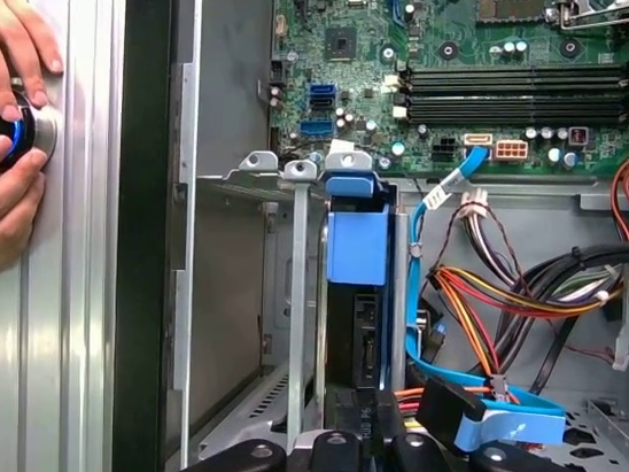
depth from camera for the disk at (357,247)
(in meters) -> 0.166 m.
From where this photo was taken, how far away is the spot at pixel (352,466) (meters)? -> 0.096 m.
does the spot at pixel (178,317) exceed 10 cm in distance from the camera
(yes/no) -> Yes.
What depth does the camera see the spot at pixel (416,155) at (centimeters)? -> 29.8 cm.
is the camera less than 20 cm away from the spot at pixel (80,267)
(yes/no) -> No.
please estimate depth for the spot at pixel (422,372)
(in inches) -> 8.6 in.
